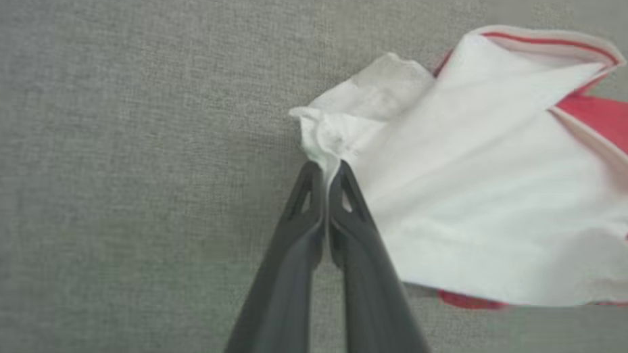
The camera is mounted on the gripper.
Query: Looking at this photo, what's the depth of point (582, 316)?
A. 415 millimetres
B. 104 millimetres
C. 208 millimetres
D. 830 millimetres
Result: C.
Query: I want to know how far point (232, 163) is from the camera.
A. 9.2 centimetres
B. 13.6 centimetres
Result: B.
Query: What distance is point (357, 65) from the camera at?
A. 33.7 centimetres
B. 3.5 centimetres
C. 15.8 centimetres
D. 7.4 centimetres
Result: C.
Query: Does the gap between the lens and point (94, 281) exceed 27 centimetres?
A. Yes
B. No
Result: B.
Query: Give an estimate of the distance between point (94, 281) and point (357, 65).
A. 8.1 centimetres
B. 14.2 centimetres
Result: B.
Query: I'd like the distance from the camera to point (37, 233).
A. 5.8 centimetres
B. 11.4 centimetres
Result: B.
